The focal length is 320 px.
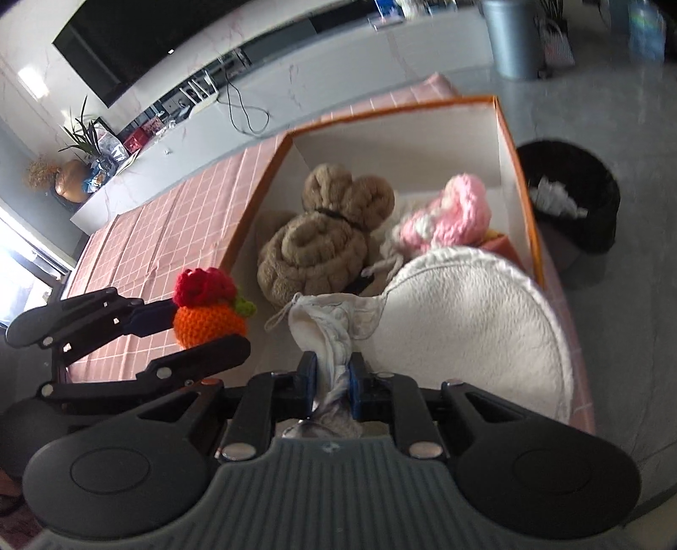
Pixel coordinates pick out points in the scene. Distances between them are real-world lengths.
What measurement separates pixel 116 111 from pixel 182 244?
6.258 ft

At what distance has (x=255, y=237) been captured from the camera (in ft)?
0.842

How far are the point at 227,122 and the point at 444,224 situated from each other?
1639mm

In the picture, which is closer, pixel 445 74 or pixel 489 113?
pixel 489 113

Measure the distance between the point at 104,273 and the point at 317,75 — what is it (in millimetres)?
1253

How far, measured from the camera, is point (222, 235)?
18.02 inches

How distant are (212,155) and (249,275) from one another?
1702mm

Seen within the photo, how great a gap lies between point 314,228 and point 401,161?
0.487ft

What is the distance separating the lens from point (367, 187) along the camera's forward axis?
24.0 centimetres

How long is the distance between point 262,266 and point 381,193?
0.109 m

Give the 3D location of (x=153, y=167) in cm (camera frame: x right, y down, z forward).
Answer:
(-113.3, -73.9, 166.1)

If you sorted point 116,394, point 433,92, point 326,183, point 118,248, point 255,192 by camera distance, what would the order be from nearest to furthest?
1. point 116,394
2. point 326,183
3. point 255,192
4. point 433,92
5. point 118,248

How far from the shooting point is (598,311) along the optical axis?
21.02 inches

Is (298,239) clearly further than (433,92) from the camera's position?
No

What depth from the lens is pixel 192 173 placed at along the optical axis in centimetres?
172.9

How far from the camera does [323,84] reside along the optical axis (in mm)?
1307

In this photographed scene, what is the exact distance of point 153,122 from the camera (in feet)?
5.367

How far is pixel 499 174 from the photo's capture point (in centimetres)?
28.5

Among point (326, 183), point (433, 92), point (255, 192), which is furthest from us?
point (433, 92)

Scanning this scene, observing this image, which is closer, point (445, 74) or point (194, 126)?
point (445, 74)

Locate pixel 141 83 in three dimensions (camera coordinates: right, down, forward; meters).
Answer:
(-1.184, -1.242, 1.380)

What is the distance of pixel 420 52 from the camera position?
1.130 meters

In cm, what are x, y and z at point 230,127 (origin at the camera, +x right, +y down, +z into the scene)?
(-55.5, -84.6, 149.1)
